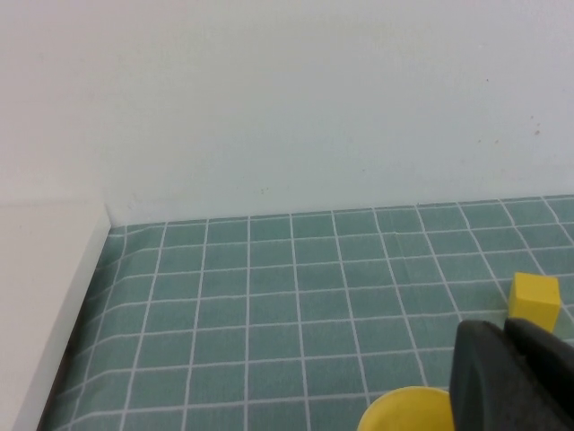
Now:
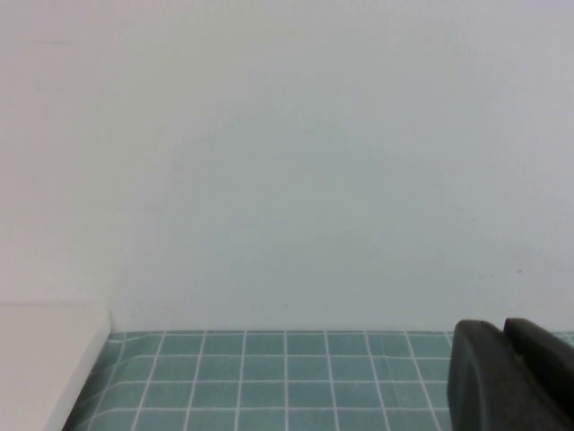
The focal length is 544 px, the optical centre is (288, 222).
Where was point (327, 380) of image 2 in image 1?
[337, 261]
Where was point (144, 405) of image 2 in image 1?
[154, 298]
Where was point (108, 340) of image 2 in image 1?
[110, 235]
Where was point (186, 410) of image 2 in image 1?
[196, 300]
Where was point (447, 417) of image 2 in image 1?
[461, 289]
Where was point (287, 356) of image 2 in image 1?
[294, 239]
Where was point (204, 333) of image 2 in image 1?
[207, 222]
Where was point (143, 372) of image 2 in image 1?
[148, 265]
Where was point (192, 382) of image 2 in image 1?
[199, 272]
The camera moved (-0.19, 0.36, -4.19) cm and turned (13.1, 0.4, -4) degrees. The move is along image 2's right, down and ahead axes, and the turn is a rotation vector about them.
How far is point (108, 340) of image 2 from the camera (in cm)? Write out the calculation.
In image 1: (110, 235)
Lens distortion: small
Corrected for the turn = (110, 235) rotated by (-13.1, -0.4, 4) degrees = (95, 349)
Disparity in x = 95 − 108 = -13 px
Pixels from centre = 95 − 288 = -193 px
Depth = (focal length × move right − pixels from centre × move ahead) ÷ disparity = (544 × (-0.19) − (-193) × (-4.19)) ÷ (-13) = (-103.36 − 808.67) ÷ (-13) = -912.03 ÷ (-13) = 70.2 cm
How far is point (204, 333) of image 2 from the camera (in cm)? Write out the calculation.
In image 1: (207, 222)
Lens distortion: small
Corrected for the turn = (207, 222) rotated by (-13.1, -0.4, 4) degrees = (197, 343)
Disparity in y = 343 − 333 = 10 px
Pixels from centre = 343 − 222 = 121 px
Depth = (focal length × move down − pixels from centre × move ahead) ÷ disparity = (544 × 0.36 − 121 × (-4.19)) ÷ 10 = (195.84 − (-506.99)) ÷ 10 = 702.83 ÷ 10 = 70.3 cm
